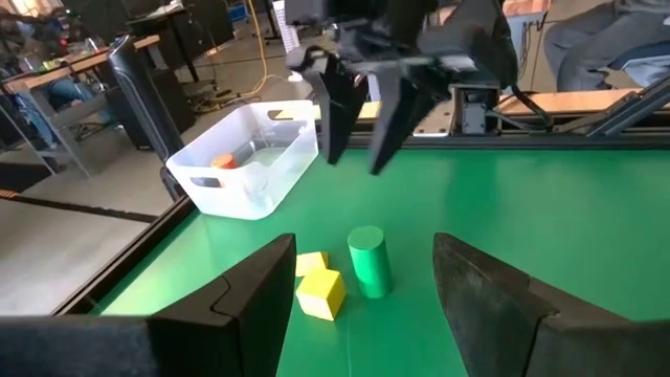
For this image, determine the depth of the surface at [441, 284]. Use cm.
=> 9.9 centimeters
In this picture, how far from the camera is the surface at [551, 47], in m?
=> 1.327 meters
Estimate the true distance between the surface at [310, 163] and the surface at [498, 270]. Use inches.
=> 17.4 inches
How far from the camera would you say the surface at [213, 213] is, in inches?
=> 17.8 inches
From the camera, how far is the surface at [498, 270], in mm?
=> 78 millimeters
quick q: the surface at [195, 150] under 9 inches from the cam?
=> no
